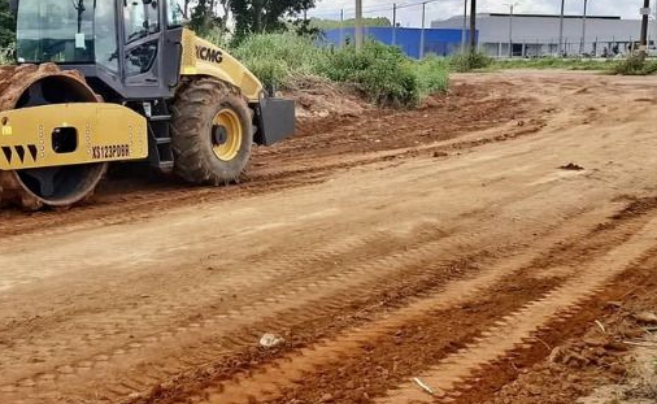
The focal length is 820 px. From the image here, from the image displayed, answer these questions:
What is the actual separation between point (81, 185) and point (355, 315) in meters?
4.60

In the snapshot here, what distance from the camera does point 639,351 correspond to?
452cm

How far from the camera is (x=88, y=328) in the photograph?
463cm

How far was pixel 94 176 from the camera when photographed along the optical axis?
28.6ft

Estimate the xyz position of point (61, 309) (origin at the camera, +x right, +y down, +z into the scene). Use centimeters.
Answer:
(-162, 66, 492)

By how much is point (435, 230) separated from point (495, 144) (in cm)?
695

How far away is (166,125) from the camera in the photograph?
9.80 metres

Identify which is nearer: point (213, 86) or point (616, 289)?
point (616, 289)

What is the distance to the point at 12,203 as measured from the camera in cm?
815

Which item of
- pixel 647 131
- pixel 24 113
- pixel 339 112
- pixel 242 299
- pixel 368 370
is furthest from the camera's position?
pixel 339 112

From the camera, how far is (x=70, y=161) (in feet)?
27.1

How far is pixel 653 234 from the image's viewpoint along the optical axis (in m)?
7.60

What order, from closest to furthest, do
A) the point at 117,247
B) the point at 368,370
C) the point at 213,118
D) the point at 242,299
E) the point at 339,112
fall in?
the point at 368,370
the point at 242,299
the point at 117,247
the point at 213,118
the point at 339,112

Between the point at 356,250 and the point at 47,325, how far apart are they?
8.82 ft

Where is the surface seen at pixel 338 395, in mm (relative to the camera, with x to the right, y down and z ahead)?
(45, 916, 3927)

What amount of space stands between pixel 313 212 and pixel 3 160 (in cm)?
298

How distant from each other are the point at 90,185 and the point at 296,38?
16.8m

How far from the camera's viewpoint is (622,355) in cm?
446

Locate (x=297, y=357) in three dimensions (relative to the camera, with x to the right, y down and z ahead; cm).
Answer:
(-16, 83, 440)

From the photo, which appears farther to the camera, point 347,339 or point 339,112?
point 339,112

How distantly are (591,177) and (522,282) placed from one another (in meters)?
4.77

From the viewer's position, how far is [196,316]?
4.94 meters
